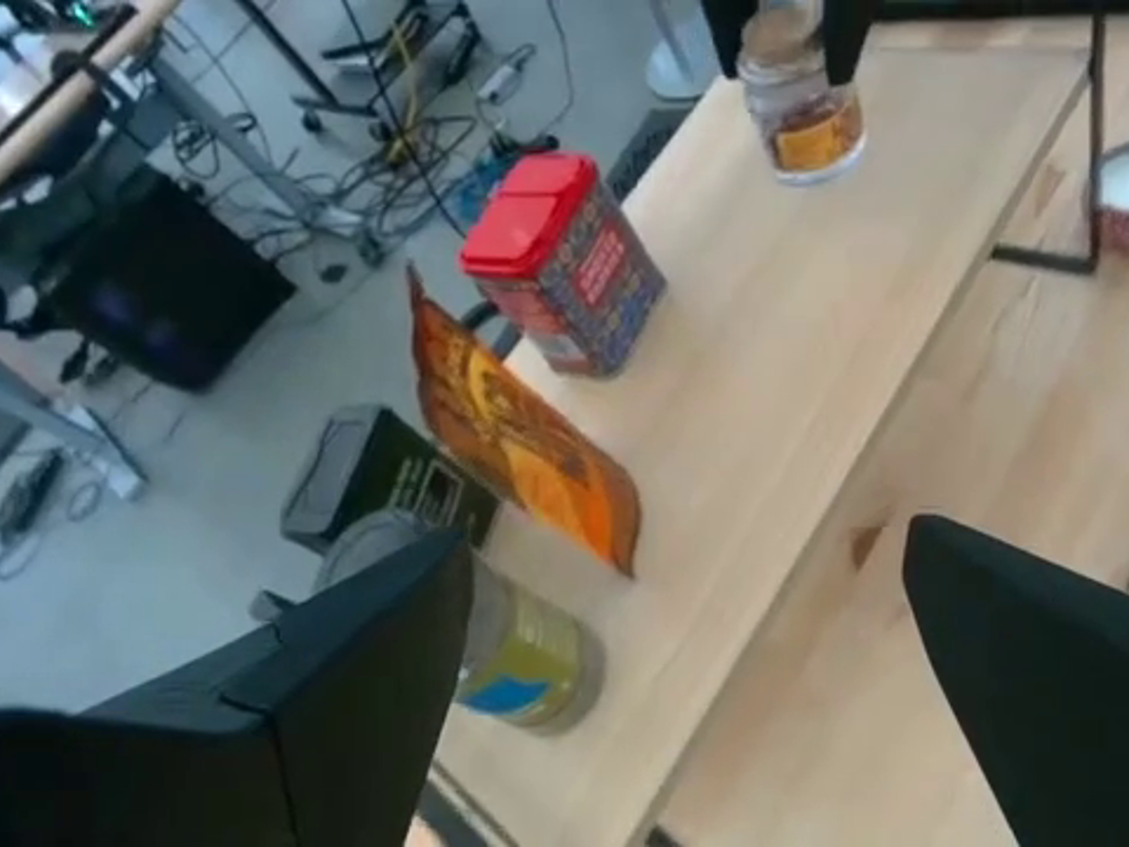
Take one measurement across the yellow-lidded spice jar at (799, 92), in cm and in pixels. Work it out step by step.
Physical span ≈ 2.9 cm
Endpoints: (750, 113), (826, 81)
Apparent span = √((826 - 750)² + (113 - 81)²) = 82 px
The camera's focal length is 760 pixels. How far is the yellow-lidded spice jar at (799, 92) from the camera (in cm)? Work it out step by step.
Distance = focal length × physical span / apparent span = 760 × 2.9 / 82 = 26.9 cm
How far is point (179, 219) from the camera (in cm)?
213.1
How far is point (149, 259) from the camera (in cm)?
211.1
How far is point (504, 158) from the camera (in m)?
2.157
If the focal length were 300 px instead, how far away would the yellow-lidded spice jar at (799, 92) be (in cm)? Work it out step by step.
Distance = focal length × physical span / apparent span = 300 × 2.9 / 82 = 10.6 cm
